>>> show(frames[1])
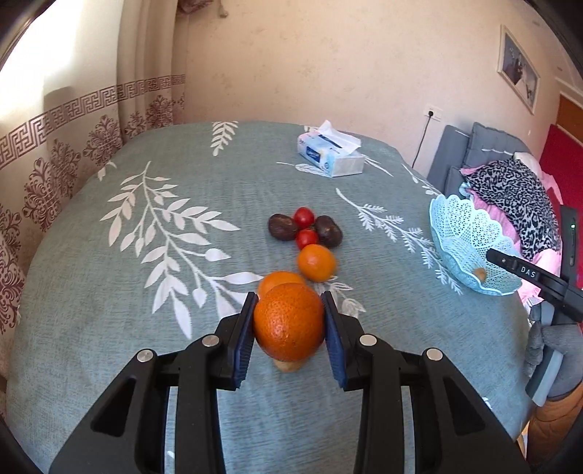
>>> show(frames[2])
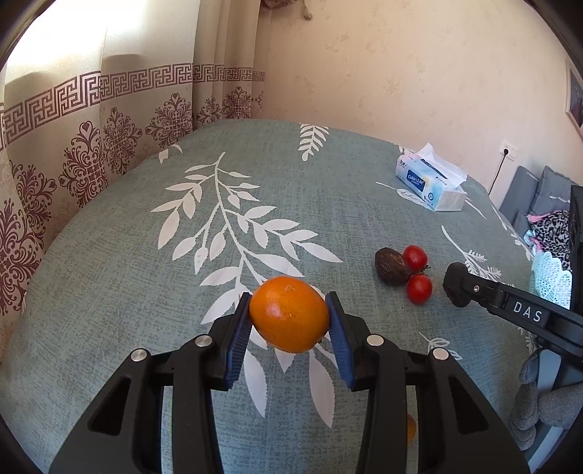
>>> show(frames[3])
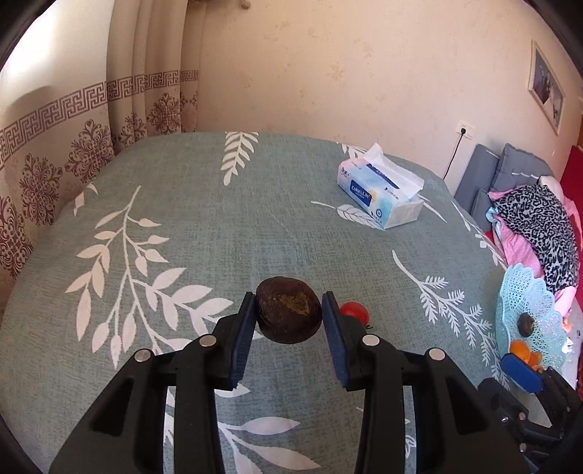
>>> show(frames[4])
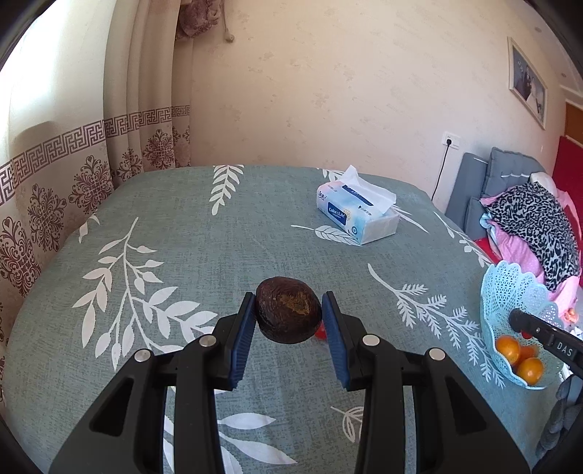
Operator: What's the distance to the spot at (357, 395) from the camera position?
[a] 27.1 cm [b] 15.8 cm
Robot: b
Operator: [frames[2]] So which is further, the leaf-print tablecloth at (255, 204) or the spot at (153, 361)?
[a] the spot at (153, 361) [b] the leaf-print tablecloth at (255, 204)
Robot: b
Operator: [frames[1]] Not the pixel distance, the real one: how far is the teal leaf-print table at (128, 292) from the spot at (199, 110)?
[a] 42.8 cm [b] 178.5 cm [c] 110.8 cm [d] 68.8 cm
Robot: c
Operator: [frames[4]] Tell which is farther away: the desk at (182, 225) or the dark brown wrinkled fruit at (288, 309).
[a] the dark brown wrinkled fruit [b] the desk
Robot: b
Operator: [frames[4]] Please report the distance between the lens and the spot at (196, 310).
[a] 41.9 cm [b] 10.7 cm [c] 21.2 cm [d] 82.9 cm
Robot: c
